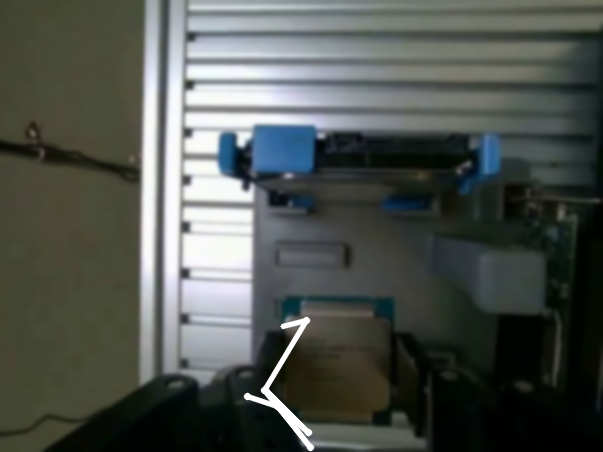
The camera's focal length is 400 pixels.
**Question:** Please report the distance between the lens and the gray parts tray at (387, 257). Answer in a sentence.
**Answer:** The camera depth at the gray parts tray at (387, 257) is 0.308m.

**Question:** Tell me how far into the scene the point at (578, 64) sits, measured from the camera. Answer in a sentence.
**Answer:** The range from the camera to the point at (578, 64) is 0.296m.

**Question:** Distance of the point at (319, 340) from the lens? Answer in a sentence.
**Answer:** The camera depth at the point at (319, 340) is 0.138m.

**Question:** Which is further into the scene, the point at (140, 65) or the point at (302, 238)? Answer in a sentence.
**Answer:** Of the point at (140, 65) and the point at (302, 238), the one sitting further away is the point at (140, 65).

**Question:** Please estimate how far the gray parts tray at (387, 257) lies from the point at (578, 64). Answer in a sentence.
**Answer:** In the real scene, the gray parts tray at (387, 257) and the point at (578, 64) are separated by 0.206m, point to point.

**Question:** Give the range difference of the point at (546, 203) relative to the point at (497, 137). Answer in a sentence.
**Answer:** Relative to the point at (497, 137), the point at (546, 203) is further back by 0.087m.

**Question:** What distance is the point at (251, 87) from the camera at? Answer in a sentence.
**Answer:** In camera coordinates, the point at (251, 87) has a depth of 0.324m.

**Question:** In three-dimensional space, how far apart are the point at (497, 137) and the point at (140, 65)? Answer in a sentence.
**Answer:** The point at (497, 137) and the point at (140, 65) sit about 1.265m from each other.

